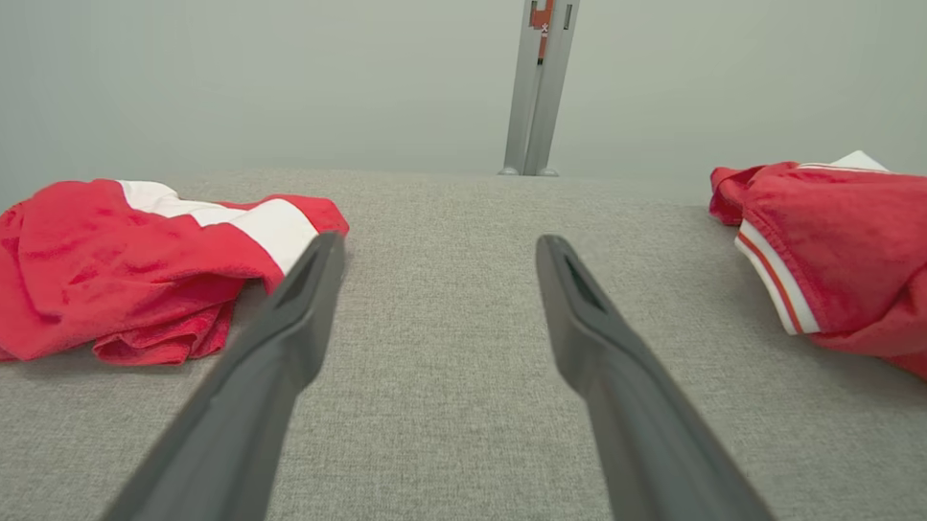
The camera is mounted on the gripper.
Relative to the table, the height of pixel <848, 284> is 5.9 centimeters.
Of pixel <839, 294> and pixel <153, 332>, pixel <153, 332> is lower.
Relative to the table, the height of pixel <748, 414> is 0.0 centimeters.
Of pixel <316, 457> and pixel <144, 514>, pixel <144, 514> is higher.
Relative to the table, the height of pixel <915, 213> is 9.8 centimeters.
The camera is 20.5 centimeters above the table.
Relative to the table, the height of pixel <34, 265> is 2.4 centimeters.
